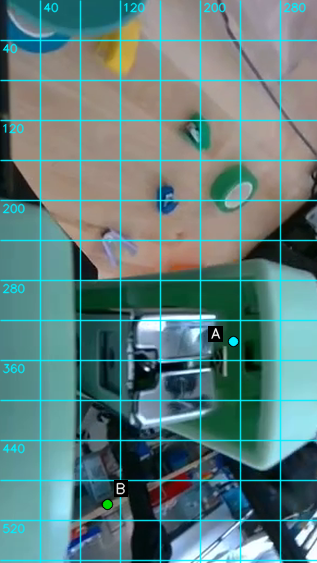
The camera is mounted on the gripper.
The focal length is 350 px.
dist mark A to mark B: 4157 mm.
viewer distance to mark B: 3496 mm.
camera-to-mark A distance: 69 mm.
